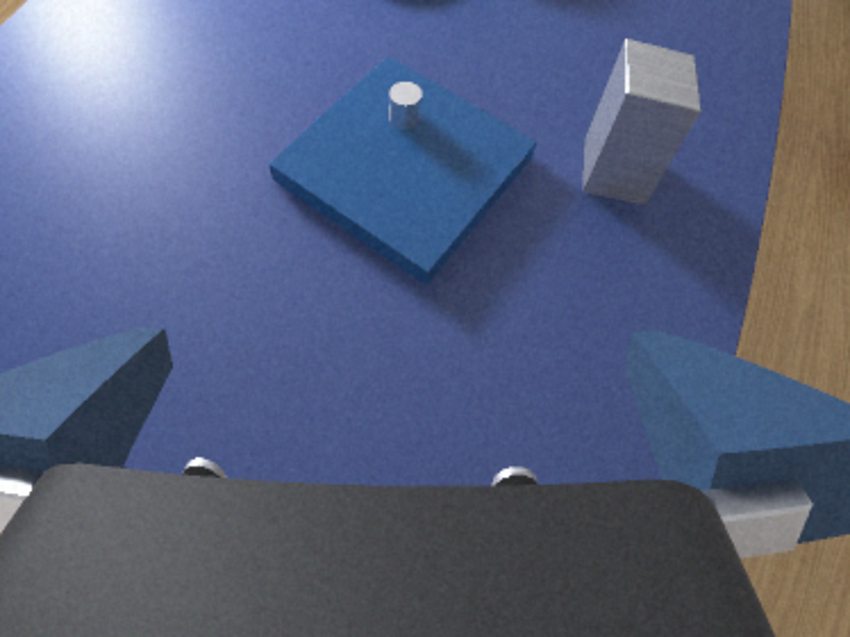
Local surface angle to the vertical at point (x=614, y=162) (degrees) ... 0
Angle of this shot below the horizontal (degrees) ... 67
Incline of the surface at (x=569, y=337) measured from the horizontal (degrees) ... 0
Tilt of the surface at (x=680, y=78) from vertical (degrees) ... 90
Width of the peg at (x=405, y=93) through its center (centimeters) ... 2
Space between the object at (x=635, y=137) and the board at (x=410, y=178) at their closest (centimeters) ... 3
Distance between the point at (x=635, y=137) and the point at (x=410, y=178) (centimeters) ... 13
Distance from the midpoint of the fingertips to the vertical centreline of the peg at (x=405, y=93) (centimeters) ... 23
